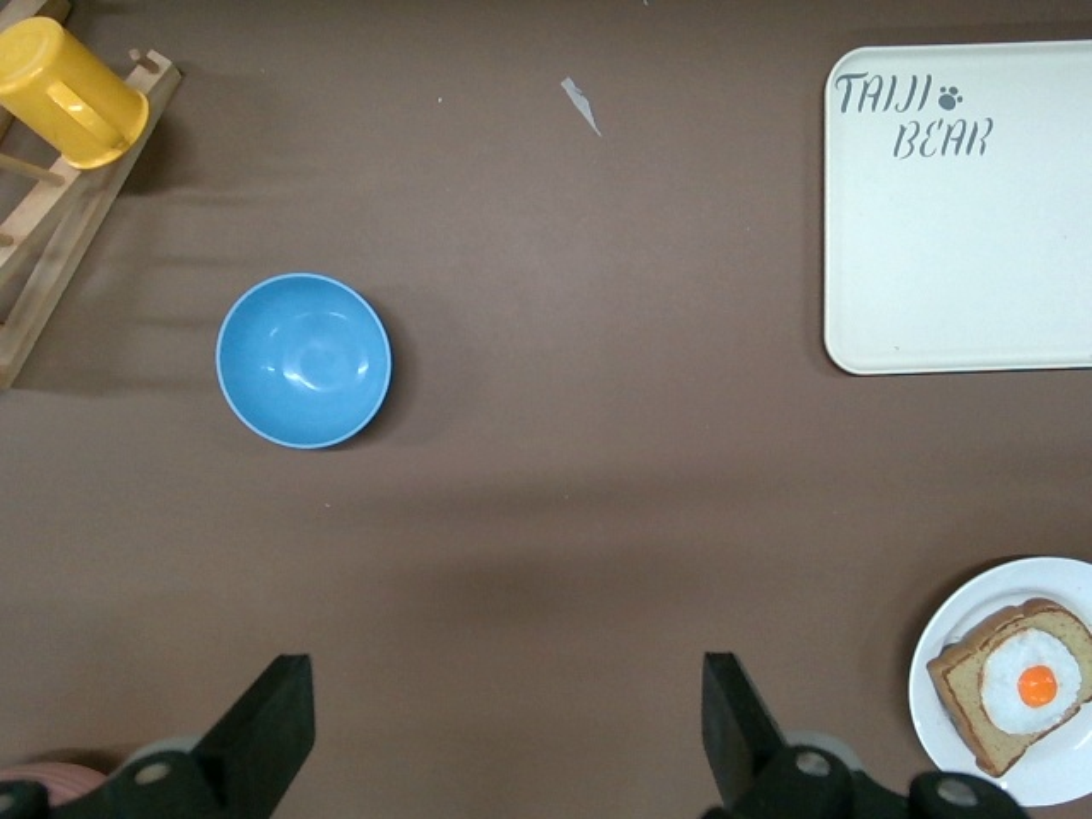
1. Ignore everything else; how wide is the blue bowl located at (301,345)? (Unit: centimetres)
Maybe 13.1cm.
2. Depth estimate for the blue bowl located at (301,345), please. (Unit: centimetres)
54.0cm.
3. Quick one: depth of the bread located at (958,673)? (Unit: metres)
0.547m, roughly.
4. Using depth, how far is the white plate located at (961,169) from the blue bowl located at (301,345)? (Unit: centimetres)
The distance is about 56.6cm.
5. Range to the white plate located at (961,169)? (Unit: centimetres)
Roughly 54.6cm.
